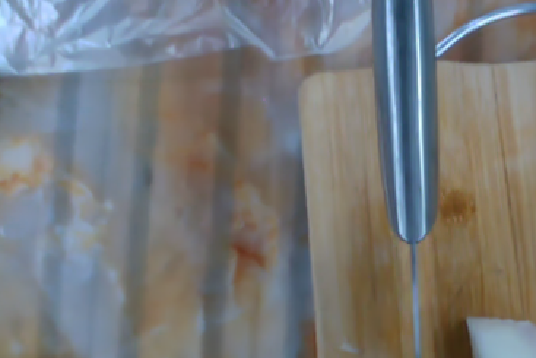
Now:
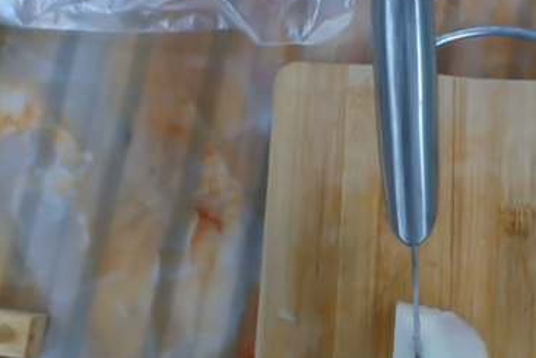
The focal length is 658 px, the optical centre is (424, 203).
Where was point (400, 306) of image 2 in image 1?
[471, 321]
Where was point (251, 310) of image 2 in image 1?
[308, 346]
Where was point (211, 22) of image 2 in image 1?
[220, 42]
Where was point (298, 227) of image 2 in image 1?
[347, 251]
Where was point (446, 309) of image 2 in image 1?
[519, 318]
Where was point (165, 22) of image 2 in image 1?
[171, 49]
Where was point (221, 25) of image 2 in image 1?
[232, 44]
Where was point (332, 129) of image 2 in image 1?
[368, 140]
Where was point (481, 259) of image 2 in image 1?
out of view
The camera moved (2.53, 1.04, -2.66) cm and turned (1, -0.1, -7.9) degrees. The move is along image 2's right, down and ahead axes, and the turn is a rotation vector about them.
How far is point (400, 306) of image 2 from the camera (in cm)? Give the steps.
Same point in image 1: (471, 321)
Lens distortion: small
With the camera's turn undone = (471, 321) rotated by (-1, 0.1, 7.9) degrees = (455, 338)
Parallax in x = 455 - 400 = 55 px
Pixels from centre = 455 - 424 = 31 px
Depth = (focal length * move right - pixels from centre * move ahead) / parallax = (658 * 2.53 - 31 * (-2.66)) / 55 = (1664.74 - (-82.46)) / 55 = 1747.2 / 55 = 31.8 cm
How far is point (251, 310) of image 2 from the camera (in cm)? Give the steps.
Same point in image 1: (308, 346)
Lens distortion: small
With the camera's turn undone = (308, 346) rotated by (-1, 0.1, 7.9) degrees = (289, 341)
Parallax in x = 289 - 251 = 38 px
Pixels from centre = 289 - 424 = -135 px
Depth = (focal length * move right - pixels from centre * move ahead) / parallax = (658 * 2.53 - (-135) * (-2.66)) / 38 = (1664.74 - 359.1) / 38 = 1305.64 / 38 = 34.4 cm
